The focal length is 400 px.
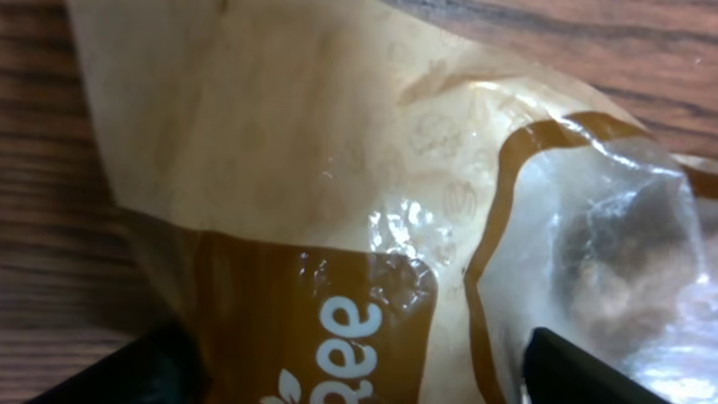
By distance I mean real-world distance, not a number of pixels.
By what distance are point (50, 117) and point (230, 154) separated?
0.122 feet

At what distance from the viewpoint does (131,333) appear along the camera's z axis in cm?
9.3

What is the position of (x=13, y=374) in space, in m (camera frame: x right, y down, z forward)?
(-0.082, 0.041, 0.093)

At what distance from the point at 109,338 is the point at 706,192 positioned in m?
0.146

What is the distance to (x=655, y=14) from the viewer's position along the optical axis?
82mm

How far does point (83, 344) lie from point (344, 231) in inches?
2.90

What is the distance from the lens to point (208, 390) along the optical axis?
0.074 meters

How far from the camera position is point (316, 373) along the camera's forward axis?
67 mm

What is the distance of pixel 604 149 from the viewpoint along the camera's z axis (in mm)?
84

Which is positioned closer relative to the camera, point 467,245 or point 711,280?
point 467,245

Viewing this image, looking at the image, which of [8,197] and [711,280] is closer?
[8,197]

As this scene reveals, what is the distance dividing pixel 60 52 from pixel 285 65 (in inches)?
1.63

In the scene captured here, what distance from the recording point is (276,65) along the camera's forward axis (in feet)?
0.217

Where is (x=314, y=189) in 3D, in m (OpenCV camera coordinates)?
(-0.007, -0.002, 0.066)

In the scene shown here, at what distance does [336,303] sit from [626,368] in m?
0.091

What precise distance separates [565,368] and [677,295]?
47 mm

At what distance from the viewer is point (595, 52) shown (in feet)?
0.272

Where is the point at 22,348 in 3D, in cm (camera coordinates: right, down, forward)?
(-7.8, 3.4, 9.1)

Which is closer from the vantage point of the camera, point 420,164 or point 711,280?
point 420,164

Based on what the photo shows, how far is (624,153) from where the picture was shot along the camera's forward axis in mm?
85

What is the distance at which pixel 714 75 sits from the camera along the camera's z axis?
8.8cm
